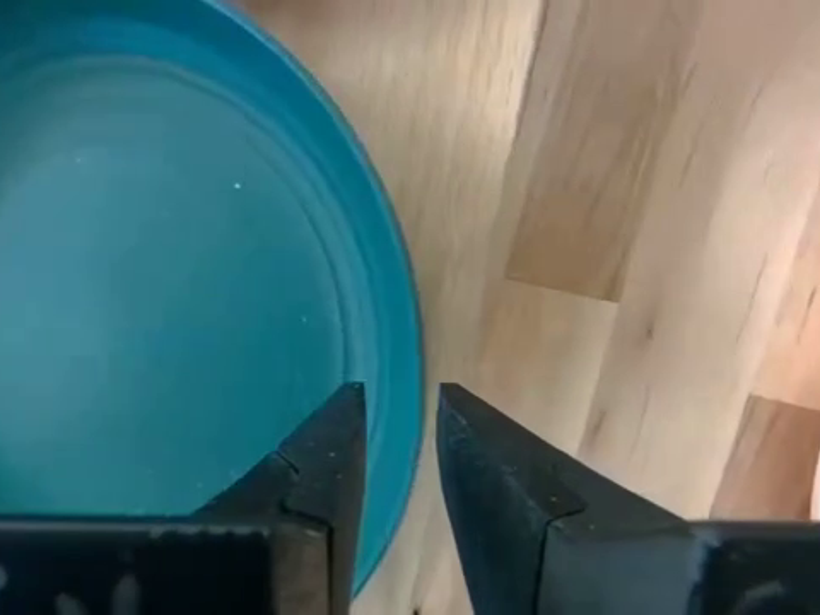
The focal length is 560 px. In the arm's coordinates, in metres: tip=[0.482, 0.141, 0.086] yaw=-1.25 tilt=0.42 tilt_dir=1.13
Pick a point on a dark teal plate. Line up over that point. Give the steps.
Dark teal plate: pixel (108, 272)
Where the gripper would land: (464, 350)
Error right in the image ≈ -0.110 m
Error up in the image ≈ 0.028 m
Image right, in the arm's axes = (cos(yaw), sin(yaw)) = (cos(-1.25), sin(-1.25)) = (0.315, -0.949)
Image up, in the arm's axes = (-sin(yaw), cos(yaw)) = (0.949, 0.315)
Move = error right × image right + error up × image up = -0.110 × (0.315, -0.949) + 0.028 × (0.949, 0.315) = (-0.008, 0.113) m
Goal = tip + move = (0.482, 0.141) + (-0.008, 0.113) = (0.474, 0.254) m
Length of the move = √((-0.008)² + 0.113²) = 0.113 m
Lined up before moving (within 0.02 m)? 0.113 ≥ 0.02, so no
